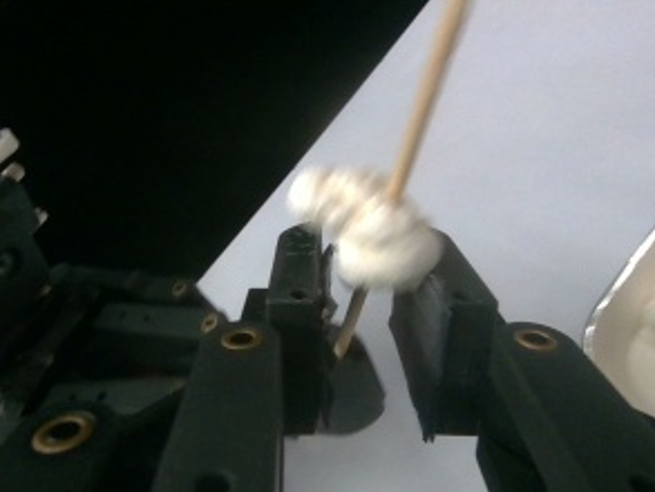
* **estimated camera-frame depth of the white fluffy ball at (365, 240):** 8.6 centimetres
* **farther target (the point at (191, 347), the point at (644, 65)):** the point at (644, 65)
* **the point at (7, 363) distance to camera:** 13.2 centimetres
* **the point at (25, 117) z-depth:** 75.2 centimetres
